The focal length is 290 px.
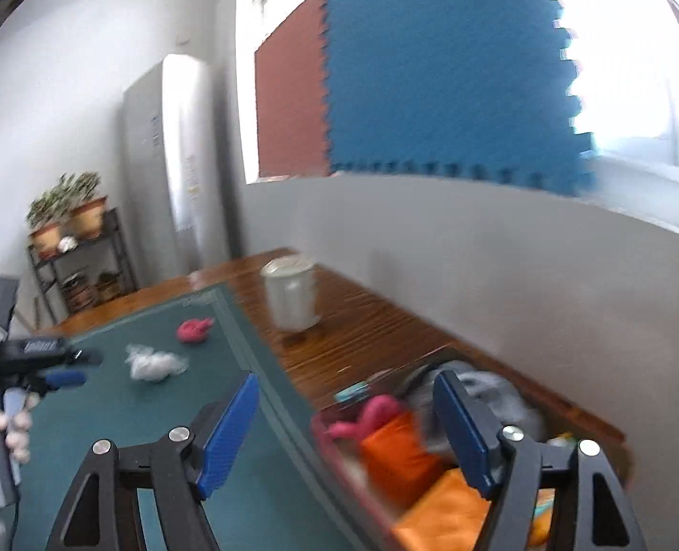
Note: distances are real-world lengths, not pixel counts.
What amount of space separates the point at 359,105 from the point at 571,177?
0.417 metres

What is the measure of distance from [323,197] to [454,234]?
371 mm

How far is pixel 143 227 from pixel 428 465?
5.572 ft

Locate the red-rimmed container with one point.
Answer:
[333, 442]

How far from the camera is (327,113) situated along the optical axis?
61.2cm

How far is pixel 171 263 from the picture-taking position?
1332mm

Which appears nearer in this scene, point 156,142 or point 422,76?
point 422,76

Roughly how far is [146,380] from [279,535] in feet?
1.052

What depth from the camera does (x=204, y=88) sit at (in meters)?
1.213

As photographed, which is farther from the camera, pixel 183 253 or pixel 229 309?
pixel 183 253

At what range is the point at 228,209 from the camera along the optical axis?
153.5 cm

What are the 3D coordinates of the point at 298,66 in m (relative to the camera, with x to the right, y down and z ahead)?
(-0.115, -0.587, 0.665)

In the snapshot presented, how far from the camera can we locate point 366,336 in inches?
17.76

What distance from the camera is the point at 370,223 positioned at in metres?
0.538

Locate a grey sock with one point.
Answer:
(497,397)

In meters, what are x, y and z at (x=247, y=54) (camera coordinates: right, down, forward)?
(-0.401, -0.976, 0.968)

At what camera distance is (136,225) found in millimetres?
1428

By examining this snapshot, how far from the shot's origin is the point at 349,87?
1.705 ft

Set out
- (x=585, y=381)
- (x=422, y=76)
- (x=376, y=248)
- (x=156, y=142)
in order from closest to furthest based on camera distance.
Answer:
1. (x=585, y=381)
2. (x=422, y=76)
3. (x=376, y=248)
4. (x=156, y=142)
